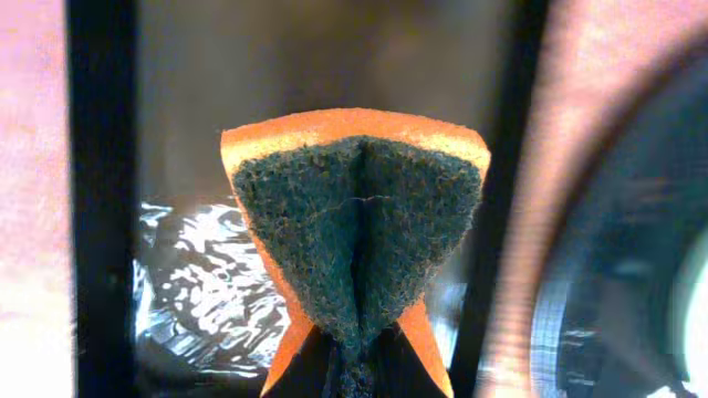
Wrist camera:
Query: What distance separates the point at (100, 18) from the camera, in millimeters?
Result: It's 147 millimeters away.
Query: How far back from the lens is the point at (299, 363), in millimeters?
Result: The depth is 64 millimeters.
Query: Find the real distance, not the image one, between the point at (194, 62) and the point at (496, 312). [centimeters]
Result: About 21.0 centimeters, straight-line.
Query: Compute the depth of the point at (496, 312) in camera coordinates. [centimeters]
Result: Approximately 21.3 centimeters.
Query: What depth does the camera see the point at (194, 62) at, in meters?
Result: Close to 0.161 meters.
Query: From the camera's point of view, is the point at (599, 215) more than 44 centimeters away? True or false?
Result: false
